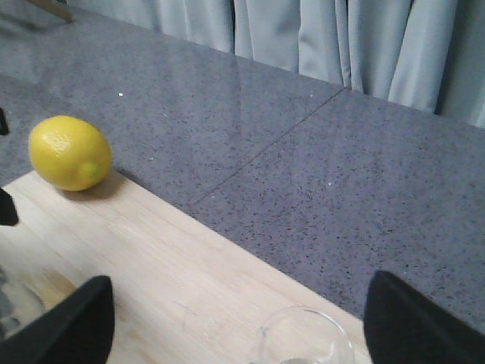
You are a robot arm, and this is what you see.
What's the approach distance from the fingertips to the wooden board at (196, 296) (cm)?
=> 15.9 centimeters
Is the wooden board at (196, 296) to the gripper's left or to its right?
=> Left
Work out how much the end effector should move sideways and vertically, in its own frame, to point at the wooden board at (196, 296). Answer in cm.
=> 3.4 centimeters left / 10.8 centimeters down
